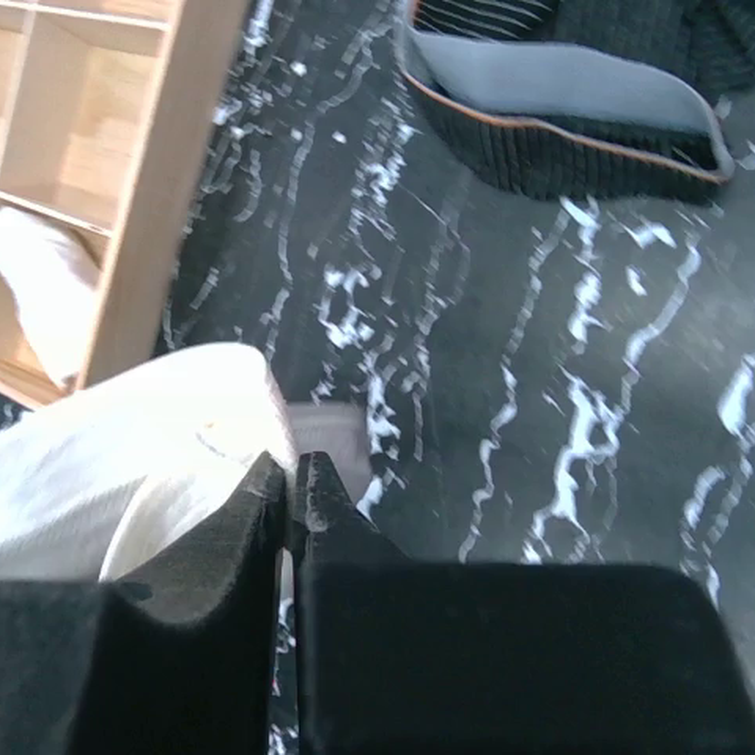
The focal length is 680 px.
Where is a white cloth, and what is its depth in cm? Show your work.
Pixel: (35, 252)
Edge pixels: (20, 209), (84, 353)
Apparent size = sqrt((84 - 20)**2 + (353 - 209)**2) = 158 px
Actual size ~ 9.7 cm
Distance = focal length * actual size / apparent size = 680 * 9.7 / 158 = 41.7 cm
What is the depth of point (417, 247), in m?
0.34
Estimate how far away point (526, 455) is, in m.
0.32
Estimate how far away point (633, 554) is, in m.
0.29
